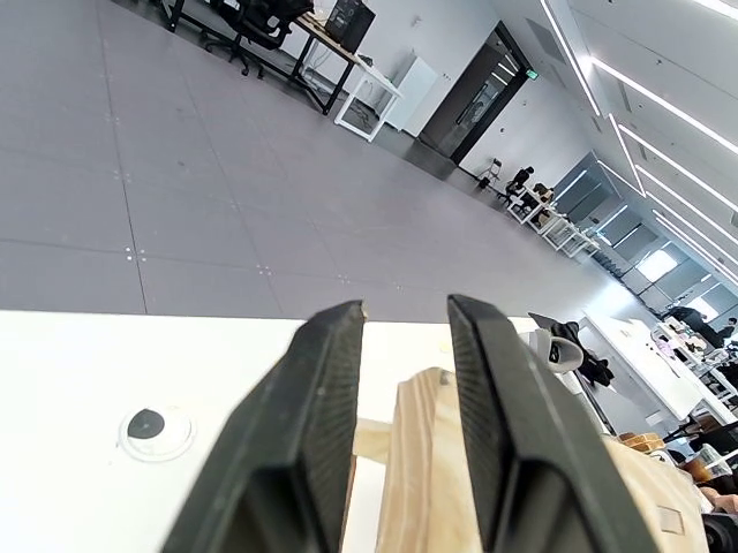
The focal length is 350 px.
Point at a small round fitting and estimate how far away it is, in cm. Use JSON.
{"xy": [153, 425], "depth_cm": 34.0}
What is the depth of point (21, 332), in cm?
32.4
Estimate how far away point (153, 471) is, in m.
0.32
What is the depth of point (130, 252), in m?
1.35
